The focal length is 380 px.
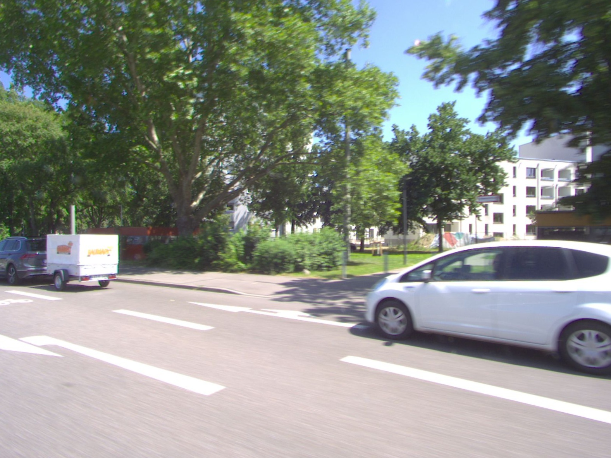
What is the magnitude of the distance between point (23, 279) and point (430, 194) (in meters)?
28.7

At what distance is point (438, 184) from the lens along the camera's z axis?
34.7 meters

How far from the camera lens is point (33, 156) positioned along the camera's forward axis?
28.4 metres

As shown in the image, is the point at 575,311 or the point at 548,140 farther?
the point at 548,140

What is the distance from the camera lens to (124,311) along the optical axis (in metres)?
8.13

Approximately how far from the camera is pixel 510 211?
191ft

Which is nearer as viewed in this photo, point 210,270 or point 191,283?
point 191,283

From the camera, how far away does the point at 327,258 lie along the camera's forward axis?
1651cm

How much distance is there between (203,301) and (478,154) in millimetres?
31083

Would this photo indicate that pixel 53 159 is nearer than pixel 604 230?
No

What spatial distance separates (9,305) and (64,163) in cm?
2039

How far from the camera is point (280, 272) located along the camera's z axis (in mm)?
14852

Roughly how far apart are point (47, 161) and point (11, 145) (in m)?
9.44

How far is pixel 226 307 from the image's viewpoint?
882cm

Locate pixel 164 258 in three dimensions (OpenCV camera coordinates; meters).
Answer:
(-6.90, 1.40, 18.69)

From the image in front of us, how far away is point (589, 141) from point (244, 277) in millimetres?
11586

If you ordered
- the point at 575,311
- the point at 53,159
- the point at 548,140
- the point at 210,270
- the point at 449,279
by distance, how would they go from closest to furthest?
1. the point at 575,311
2. the point at 449,279
3. the point at 548,140
4. the point at 210,270
5. the point at 53,159

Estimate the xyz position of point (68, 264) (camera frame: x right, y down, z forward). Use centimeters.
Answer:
(-730, 105, 1181)

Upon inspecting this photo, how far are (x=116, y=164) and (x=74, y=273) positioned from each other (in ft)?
32.5

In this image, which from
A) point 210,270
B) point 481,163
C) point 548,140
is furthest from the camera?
point 481,163

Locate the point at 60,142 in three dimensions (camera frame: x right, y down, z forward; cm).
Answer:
(-1675, -566, 2641)

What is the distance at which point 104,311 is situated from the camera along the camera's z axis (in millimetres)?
8175

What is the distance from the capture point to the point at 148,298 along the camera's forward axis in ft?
33.0
